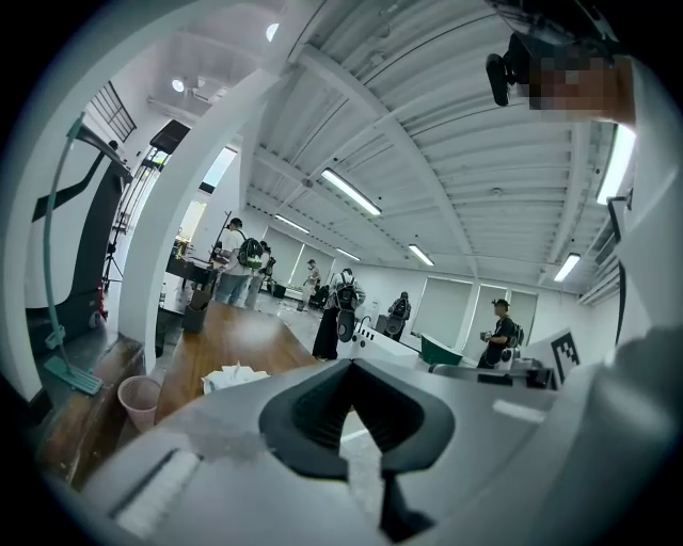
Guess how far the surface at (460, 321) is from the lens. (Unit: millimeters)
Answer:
Around 3617 millimeters.
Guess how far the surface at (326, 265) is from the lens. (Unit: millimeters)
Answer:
Around 4779 millimeters.
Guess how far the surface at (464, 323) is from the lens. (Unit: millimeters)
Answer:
Around 3561 millimeters.
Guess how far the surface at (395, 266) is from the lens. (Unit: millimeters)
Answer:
Around 4715 millimeters.
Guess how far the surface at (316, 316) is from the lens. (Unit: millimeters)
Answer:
Around 4380 millimeters.
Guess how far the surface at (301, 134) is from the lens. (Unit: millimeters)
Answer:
Around 1740 millimeters.
